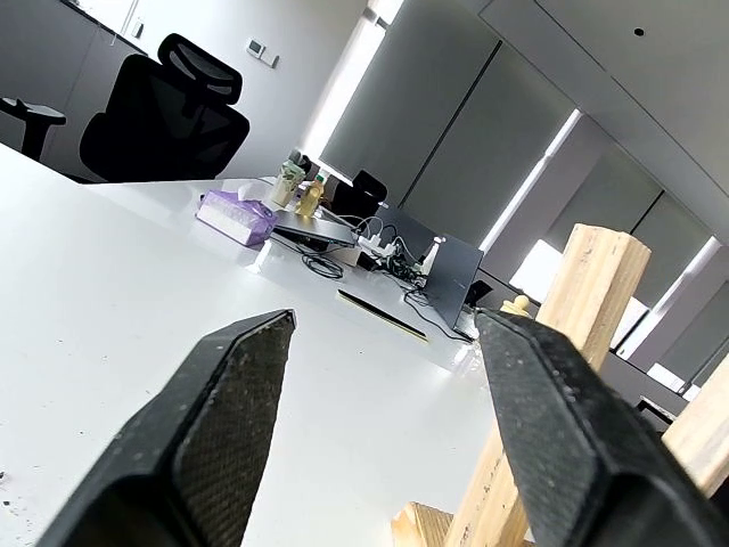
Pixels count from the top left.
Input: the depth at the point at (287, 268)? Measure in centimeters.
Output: 63.3 centimeters from the camera.
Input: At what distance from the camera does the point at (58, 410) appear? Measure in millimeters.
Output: Maybe 180 millimeters.
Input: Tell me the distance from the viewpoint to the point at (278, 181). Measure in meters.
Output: Maybe 1.189 meters.
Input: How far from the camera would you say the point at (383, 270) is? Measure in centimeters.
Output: 122.0 centimeters from the camera.
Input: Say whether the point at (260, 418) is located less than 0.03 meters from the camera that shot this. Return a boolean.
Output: false
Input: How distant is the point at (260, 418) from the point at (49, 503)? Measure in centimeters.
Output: Close to 14.2 centimeters.
